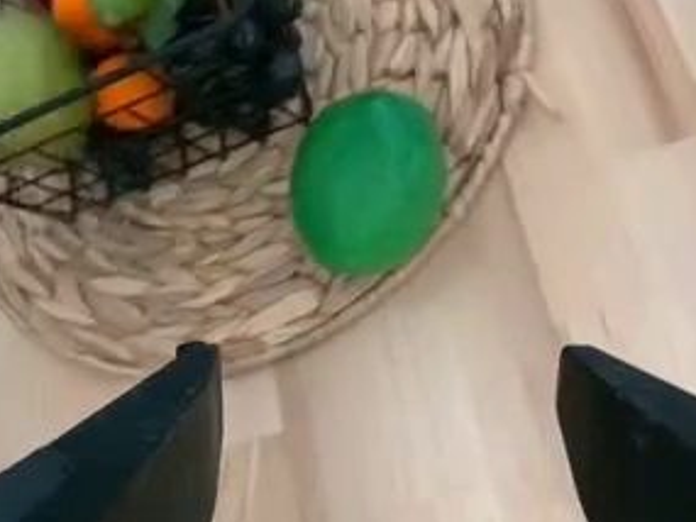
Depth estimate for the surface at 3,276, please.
18.4 in
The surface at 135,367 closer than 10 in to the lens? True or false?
false
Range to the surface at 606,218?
14.3 in
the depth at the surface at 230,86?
14.3 in
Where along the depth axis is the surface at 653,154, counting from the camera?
14.3 in
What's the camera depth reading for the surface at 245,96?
14.5 in
